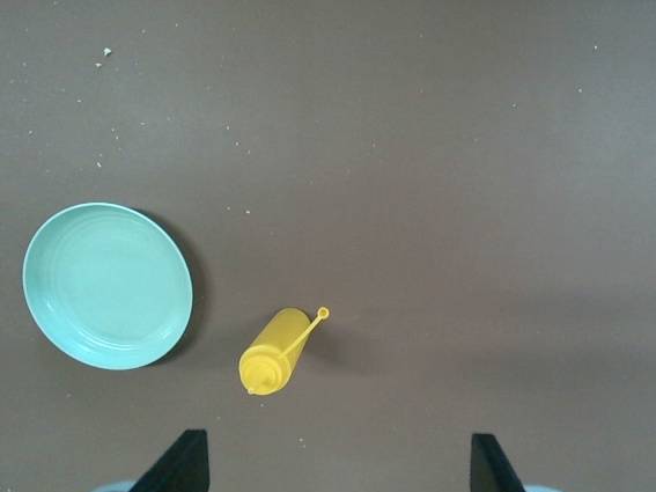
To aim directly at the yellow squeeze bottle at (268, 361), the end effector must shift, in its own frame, down.
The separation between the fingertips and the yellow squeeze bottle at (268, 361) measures 24 centimeters.
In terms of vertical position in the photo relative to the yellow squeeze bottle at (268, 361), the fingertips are further down.
